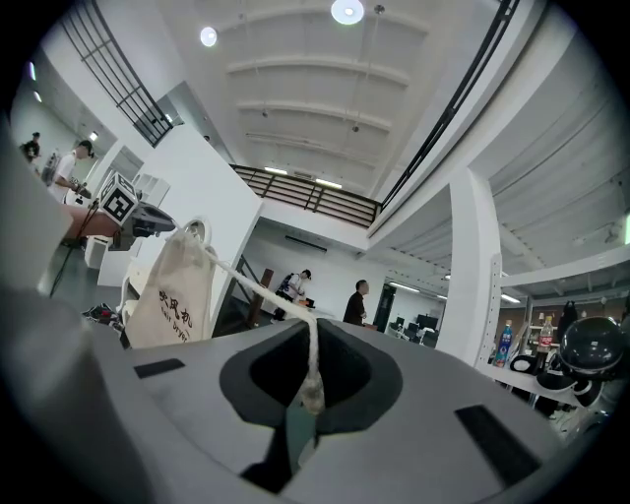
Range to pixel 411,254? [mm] 3039 millimetres.
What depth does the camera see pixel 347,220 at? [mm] 3390 millimetres.
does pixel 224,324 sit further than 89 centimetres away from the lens Yep.
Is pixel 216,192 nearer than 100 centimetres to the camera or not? Nope.
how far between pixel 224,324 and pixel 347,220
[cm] 323.9 centimetres.
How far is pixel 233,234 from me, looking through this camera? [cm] 165.0 centimetres.
